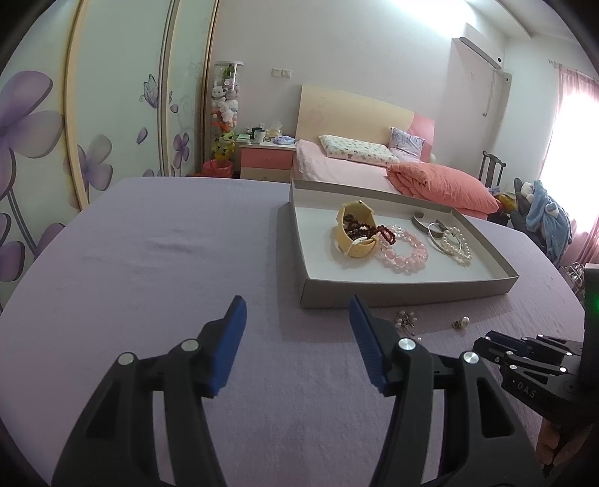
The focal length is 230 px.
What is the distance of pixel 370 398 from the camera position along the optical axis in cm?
13.0

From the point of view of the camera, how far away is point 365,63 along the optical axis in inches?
63.99

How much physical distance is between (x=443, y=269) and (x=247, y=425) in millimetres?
286

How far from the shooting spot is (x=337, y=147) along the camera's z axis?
5.560 feet

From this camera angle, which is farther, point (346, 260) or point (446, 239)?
point (446, 239)

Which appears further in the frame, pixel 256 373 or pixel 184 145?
pixel 184 145

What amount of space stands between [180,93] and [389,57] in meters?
1.93

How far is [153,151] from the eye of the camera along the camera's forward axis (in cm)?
106.2

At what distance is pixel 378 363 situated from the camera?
70 millimetres

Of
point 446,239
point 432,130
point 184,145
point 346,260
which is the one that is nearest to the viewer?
point 346,260

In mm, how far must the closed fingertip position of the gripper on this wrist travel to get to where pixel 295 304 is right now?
66

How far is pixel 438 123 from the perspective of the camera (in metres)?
2.00

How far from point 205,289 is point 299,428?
13.8cm

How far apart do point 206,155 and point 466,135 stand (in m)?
3.03

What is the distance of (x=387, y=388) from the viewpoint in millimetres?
61

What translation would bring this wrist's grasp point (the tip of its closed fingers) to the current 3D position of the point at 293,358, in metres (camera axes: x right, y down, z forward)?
(-0.004, 0.047, 0.022)

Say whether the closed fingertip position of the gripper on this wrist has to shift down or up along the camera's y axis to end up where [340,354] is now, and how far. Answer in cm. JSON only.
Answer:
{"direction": "down", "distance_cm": 4.9}

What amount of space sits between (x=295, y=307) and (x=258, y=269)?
5.6cm

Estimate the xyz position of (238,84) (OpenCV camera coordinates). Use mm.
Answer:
(-547, -1456, 1667)

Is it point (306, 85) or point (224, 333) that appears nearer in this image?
point (224, 333)

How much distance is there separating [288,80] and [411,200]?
6.453ft

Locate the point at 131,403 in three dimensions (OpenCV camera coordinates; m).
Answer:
(-0.049, 0.047, 0.042)

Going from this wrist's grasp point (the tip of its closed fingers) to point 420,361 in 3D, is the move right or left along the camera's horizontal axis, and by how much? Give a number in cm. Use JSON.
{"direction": "right", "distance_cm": 4.2}

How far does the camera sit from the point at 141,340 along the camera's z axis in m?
0.14

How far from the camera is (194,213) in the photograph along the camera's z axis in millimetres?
286

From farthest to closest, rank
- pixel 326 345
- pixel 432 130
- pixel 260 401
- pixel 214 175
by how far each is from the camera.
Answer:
pixel 432 130 > pixel 214 175 > pixel 326 345 > pixel 260 401

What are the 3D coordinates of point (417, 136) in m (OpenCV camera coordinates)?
(1.255, -1.147, 2.007)
